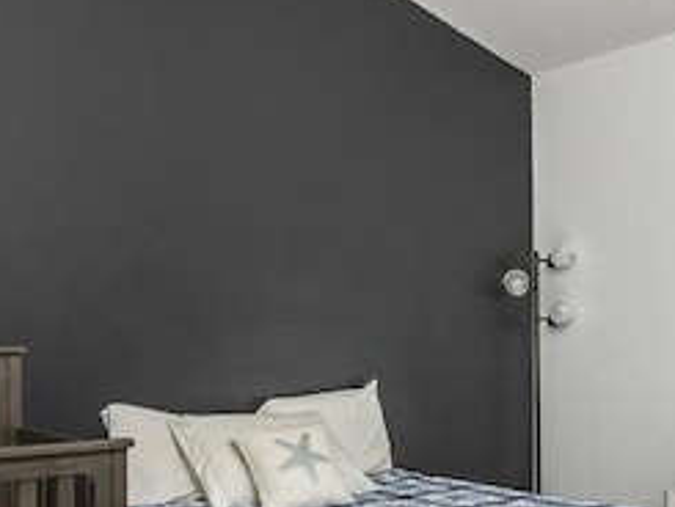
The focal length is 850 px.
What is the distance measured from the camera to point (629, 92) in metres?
4.28

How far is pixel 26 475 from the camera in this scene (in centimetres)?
196

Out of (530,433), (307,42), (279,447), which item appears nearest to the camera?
(279,447)

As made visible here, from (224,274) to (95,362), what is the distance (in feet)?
2.20

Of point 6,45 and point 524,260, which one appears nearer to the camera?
point 6,45

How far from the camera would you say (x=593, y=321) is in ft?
14.2

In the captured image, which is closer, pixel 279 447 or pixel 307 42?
pixel 279 447

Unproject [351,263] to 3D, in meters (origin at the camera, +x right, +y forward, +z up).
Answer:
(0.05, 3.85, -0.06)

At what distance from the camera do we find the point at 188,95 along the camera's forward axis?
339cm

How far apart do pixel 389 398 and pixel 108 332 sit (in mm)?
1450

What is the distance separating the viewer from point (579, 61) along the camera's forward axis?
4.51 meters

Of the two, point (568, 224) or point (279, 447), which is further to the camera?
point (568, 224)

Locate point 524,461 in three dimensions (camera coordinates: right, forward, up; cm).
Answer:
(98, 448, -111)

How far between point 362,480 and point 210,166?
1363 millimetres

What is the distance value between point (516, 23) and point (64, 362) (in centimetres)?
268

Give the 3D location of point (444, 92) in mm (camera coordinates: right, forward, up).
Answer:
(506, 4340, 757)

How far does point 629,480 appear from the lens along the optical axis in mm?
4093

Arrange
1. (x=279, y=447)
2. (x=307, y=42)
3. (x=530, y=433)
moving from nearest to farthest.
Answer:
(x=279, y=447) < (x=307, y=42) < (x=530, y=433)

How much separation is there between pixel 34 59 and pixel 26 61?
0.03 metres

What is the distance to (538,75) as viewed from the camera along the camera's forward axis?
472 cm

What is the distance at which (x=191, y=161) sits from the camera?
336 cm

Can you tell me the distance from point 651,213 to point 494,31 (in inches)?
45.7

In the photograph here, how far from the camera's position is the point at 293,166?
370cm
